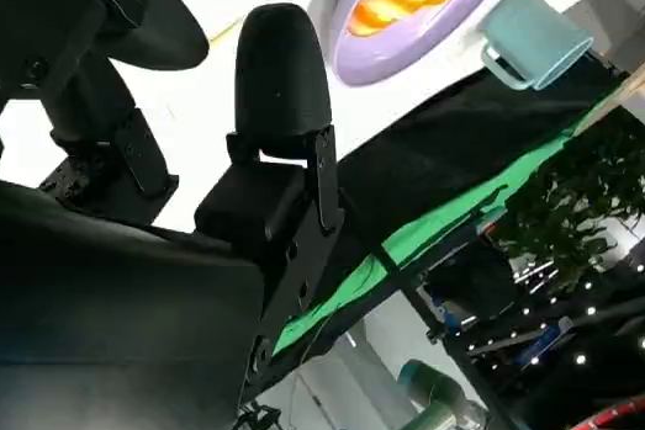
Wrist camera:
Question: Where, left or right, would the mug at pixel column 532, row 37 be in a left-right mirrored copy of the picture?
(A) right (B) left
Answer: B

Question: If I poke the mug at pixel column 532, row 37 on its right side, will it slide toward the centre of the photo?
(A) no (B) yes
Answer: B

